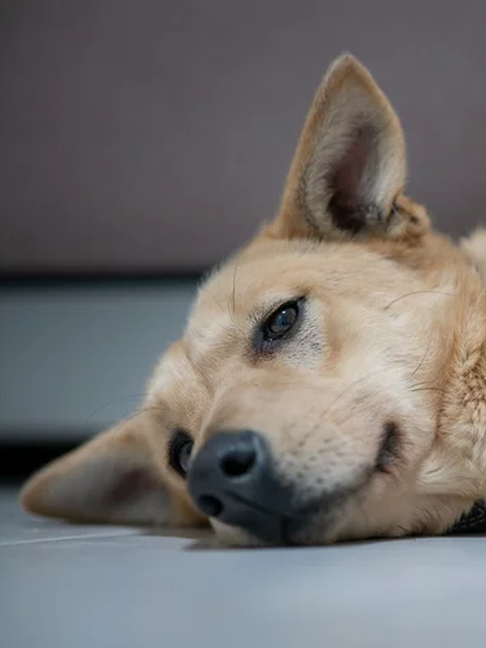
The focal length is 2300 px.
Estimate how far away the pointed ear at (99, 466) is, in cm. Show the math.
Opposite edges: (20, 494), (185, 494)
Actual size ≈ 7.2 cm
Size in pixels = 185 − 20 = 165 px
Distance from the camera = focal length × actual size ÷ size in pixels = 2300 × 7.2 ÷ 165 = 100.4 cm
